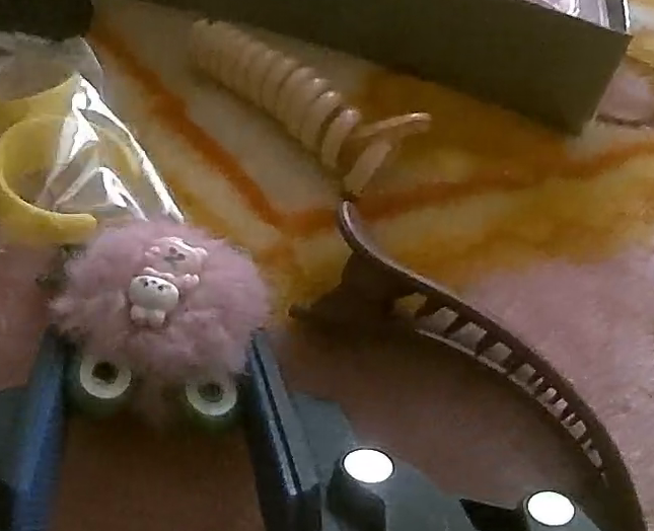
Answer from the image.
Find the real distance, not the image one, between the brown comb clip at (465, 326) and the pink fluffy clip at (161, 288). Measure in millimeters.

approximately 59 mm

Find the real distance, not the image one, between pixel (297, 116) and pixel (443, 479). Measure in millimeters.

approximately 100 mm

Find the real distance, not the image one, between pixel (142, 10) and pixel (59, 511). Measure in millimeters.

approximately 167 mm

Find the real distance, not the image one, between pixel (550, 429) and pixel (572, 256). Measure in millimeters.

approximately 53 mm

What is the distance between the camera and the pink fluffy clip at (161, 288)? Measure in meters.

approximately 0.103 m

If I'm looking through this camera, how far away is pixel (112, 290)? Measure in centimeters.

approximately 10.4 cm

